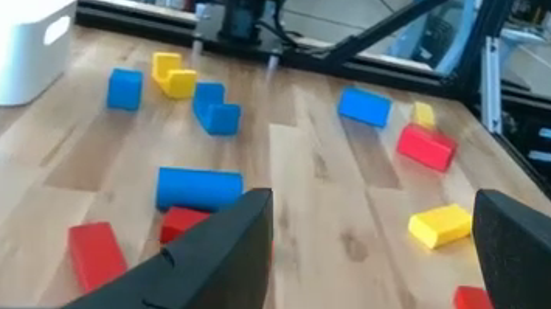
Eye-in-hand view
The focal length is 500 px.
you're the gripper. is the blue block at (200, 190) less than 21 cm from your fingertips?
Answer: no
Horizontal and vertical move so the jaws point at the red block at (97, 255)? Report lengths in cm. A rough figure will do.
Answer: left 15, down 12
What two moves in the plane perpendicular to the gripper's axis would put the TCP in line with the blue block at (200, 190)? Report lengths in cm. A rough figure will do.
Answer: left 11, down 12
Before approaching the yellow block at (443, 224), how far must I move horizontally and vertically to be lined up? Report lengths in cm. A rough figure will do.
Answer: right 8, down 17
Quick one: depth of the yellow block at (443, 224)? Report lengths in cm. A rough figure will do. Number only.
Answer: 44
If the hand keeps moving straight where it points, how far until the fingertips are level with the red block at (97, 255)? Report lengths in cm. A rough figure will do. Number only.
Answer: 16
